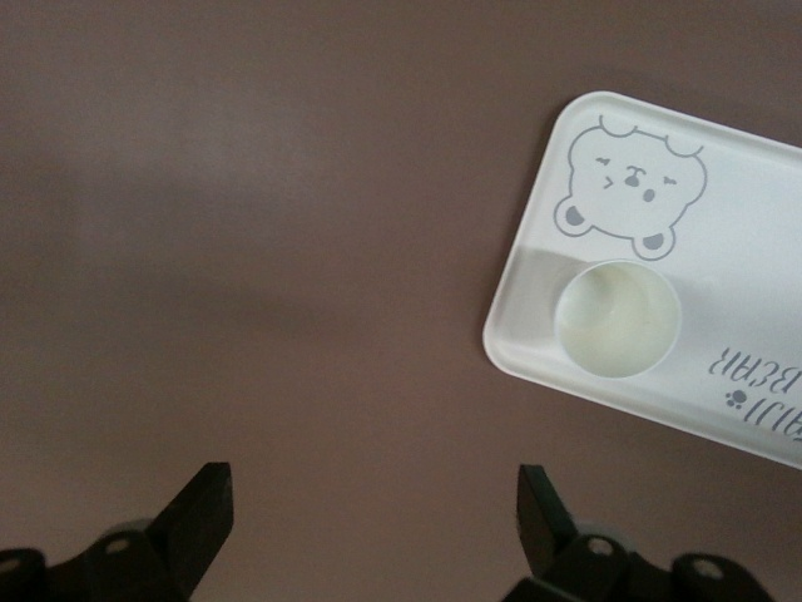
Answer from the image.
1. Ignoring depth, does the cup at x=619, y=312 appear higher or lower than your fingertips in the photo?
higher
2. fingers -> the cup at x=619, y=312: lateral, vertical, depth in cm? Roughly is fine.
18 centimeters to the right / 4 centimeters up / 22 centimeters forward
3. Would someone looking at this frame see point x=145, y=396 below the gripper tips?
no
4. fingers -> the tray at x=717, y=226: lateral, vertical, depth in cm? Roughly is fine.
25 centimeters to the right / 10 centimeters up / 21 centimeters forward
